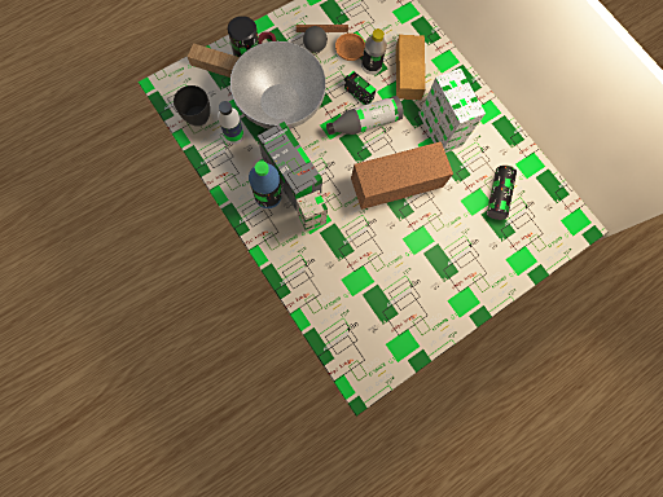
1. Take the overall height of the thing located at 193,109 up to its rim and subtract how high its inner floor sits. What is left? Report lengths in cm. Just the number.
7.5
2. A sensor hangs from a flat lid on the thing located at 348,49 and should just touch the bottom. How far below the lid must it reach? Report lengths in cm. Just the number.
1.5
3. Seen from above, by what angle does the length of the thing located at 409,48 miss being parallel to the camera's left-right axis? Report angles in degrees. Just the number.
88
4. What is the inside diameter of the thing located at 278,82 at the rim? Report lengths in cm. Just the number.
23.6
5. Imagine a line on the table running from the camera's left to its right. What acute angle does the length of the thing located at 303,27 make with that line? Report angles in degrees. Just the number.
2
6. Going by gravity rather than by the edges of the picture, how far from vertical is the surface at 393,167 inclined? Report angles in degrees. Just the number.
90
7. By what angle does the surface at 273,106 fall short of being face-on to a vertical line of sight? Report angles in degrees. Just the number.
0
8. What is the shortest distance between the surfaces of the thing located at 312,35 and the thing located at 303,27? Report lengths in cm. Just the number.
1.9
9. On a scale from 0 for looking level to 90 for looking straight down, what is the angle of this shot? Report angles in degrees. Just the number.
76
